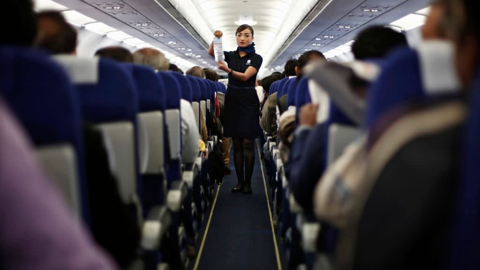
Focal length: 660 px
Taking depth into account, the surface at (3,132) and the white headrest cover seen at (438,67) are 5.2 ft apart.
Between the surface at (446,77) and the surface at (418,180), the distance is 1.3 ft.
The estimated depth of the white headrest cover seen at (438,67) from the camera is 8.2 ft.
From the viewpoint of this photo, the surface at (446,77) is 8.2 ft away.
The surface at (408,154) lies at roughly 8.0 ft from the camera.
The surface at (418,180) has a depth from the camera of 8.0 ft.
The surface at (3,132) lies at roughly 7.3 ft from the camera.
